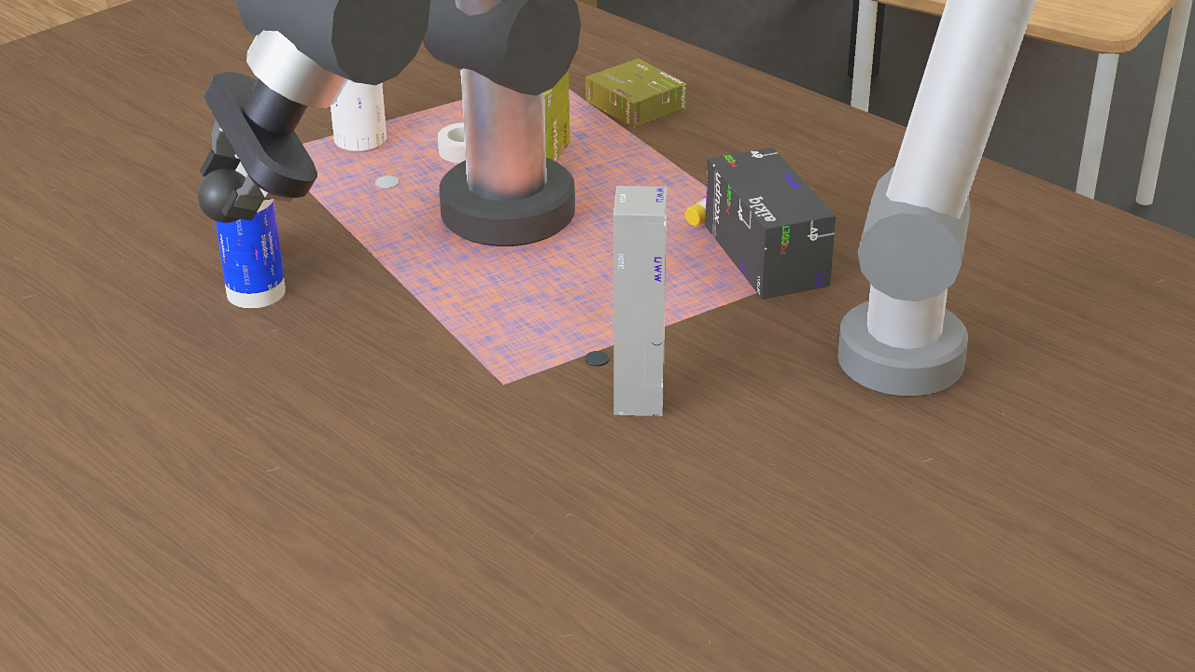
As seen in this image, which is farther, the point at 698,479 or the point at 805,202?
the point at 805,202

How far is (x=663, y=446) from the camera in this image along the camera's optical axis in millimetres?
1339

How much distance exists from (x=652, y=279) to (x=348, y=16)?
0.295 meters

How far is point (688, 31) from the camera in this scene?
3.591m

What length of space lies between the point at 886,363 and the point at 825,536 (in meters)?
0.186

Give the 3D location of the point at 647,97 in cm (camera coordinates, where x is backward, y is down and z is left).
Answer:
(-177.6, -24.5, -5.1)

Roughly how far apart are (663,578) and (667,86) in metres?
0.724

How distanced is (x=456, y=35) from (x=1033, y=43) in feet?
7.521

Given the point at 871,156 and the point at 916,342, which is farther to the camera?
the point at 871,156

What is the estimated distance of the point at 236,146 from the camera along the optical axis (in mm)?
1303

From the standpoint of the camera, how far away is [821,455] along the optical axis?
52.33 inches

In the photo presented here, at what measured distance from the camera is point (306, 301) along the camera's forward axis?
59.61 inches

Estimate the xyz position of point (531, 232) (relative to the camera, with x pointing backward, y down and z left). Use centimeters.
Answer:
(-158.2, -9.5, 6.0)

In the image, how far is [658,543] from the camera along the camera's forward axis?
1245 millimetres

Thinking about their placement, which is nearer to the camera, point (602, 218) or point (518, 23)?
point (518, 23)

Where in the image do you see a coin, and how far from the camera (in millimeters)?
(597, 358), 1435 millimeters

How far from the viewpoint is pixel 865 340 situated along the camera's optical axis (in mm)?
1396

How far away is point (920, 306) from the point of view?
136.4 cm
